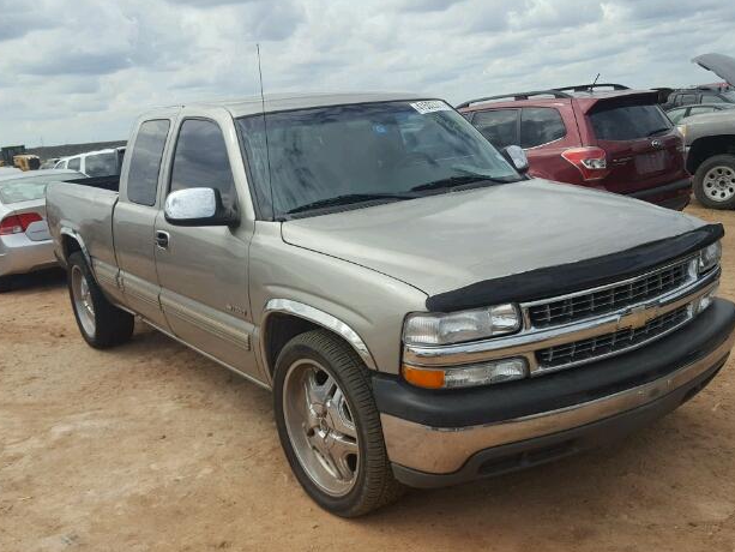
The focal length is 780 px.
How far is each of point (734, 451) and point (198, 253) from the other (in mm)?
2833

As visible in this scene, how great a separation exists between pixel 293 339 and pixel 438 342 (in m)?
0.89

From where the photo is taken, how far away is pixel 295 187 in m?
3.78

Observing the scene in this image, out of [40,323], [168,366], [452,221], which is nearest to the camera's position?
[452,221]

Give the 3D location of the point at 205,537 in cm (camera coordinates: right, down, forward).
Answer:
(-70, 113, 338)

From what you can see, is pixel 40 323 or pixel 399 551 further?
pixel 40 323

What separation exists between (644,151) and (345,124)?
16.2 ft

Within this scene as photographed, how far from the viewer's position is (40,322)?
25.7 ft

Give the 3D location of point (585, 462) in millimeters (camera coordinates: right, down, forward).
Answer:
(1041, 889, 3719)

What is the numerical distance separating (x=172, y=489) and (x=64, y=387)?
216 cm

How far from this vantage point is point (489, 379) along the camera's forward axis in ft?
9.10

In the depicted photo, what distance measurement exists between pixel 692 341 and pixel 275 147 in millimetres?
2157

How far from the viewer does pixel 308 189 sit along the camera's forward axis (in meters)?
3.78

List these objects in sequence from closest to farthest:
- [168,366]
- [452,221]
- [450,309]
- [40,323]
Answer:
[450,309]
[452,221]
[168,366]
[40,323]

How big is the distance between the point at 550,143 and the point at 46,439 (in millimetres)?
5811

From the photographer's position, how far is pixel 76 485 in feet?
13.1

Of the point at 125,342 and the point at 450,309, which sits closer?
the point at 450,309

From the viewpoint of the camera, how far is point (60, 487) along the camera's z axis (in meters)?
3.97

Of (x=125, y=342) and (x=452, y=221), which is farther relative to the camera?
(x=125, y=342)

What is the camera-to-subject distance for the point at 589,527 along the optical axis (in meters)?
3.16

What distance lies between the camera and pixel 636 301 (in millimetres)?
2993

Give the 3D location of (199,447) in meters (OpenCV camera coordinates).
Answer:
(-0.93, 0.95, 4.34)

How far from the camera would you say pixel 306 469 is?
11.8 ft
